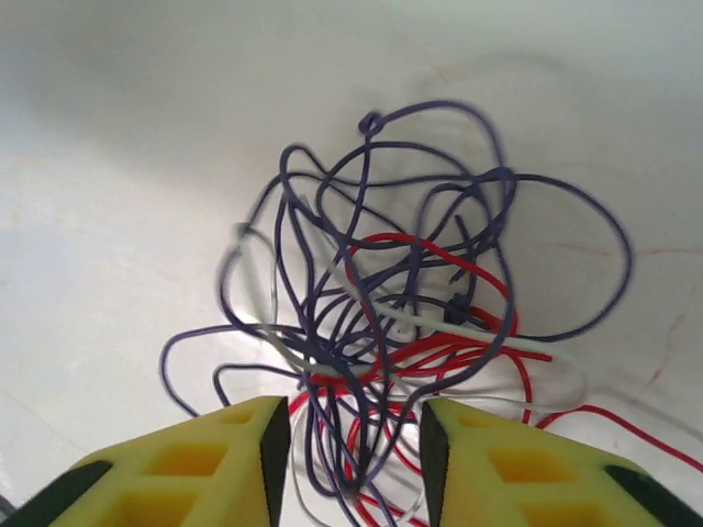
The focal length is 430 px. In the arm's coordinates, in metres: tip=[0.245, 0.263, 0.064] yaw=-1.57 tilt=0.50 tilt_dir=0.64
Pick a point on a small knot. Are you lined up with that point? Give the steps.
Small knot: pixel (369, 126)
Where the gripper would land: (396, 364)
Gap right in the picture: about -0.011 m
Gap up in the picture: about 0.075 m
Picture right, in the arm's axes = (cos(yaw), sin(yaw)) = (cos(-1.57), sin(-1.57)) = (0.001, -1.000)
Picture up, in the arm's axes = (-sin(yaw), cos(yaw)) = (1.000, 0.001)
Move = gap right * picture right + gap up * picture up = -0.011 * (0.001, -1.000) + 0.075 * (1.000, 0.001) = (0.075, 0.011) m
Goal = tip + move = (0.245, 0.263) + (0.075, 0.011) = (0.320, 0.274) m
Length of the move = sqrt(0.075^2 + 0.011^2) = 0.076 m
Lined up (within 0.02 m)? 0.076 >= 0.02, so no
